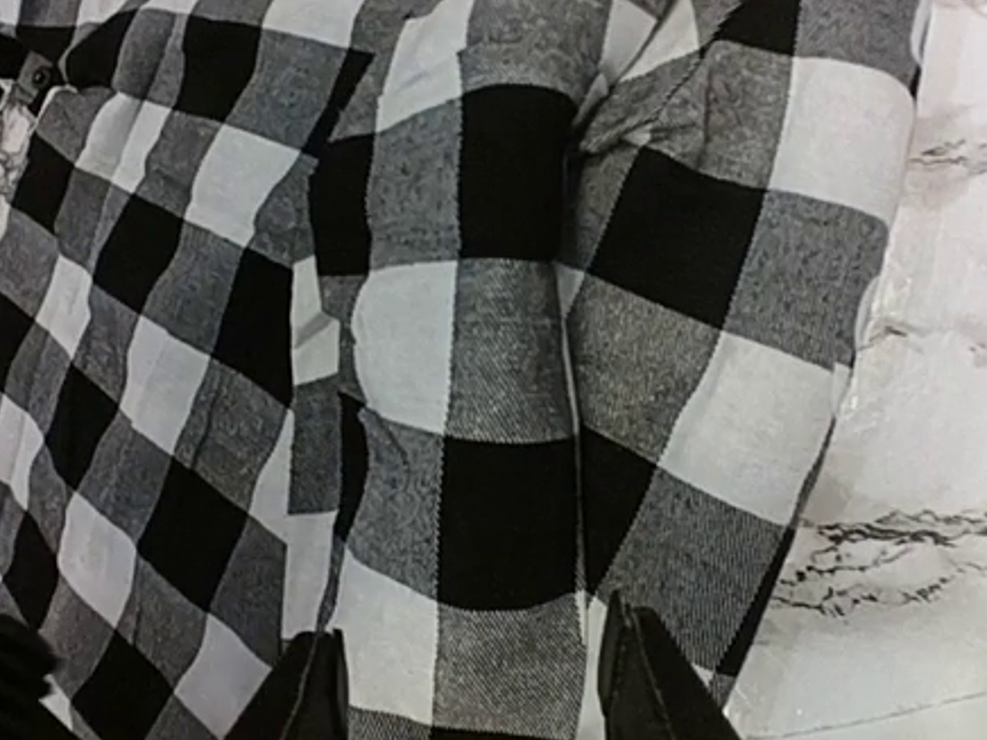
lateral/vertical alignment correction for the cloth @ 435,259
Reply in plain English. Answer: 3 mm to the left and 10 mm up should do it.
How deep is the cloth @ 435,259 relative to the fingertips, in the gripper's pointing direction? Reply in plain English. Answer: Approx. 105 mm.
